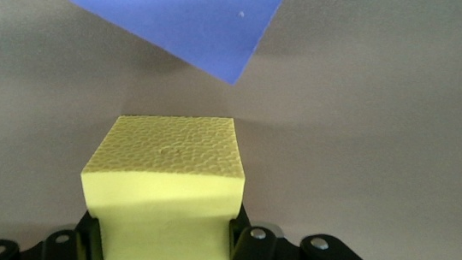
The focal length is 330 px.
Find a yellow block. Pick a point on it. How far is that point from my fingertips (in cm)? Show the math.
Where the fingertips would meet: pixel (168, 203), depth: about 16.4 cm
Yellow block: pixel (162, 180), depth: about 11.5 cm
Ahead = object depth - fingertip depth = 11.5 - 16.4 = -4.9 cm
Right of the fingertips: about 0.1 cm
Down from the fingertips: about -2.6 cm
Distance = sqrt(ahead^2 + right^2 + down^2) = sqrt((-4.9)^2 + 0.1^2 + (-2.6)^2) = 5.5 cm
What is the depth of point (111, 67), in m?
0.168
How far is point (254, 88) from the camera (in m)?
0.168
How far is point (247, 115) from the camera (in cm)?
17.2
